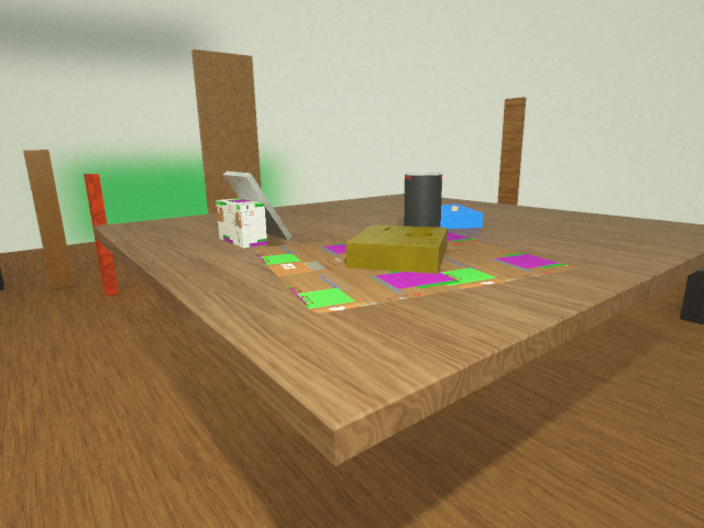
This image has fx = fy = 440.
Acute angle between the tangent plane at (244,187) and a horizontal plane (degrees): 59
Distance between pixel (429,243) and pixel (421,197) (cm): 17.7
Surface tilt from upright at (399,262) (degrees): 0
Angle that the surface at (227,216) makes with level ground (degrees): 90
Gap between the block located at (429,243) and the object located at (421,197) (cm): 4.0
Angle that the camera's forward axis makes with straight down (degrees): 75
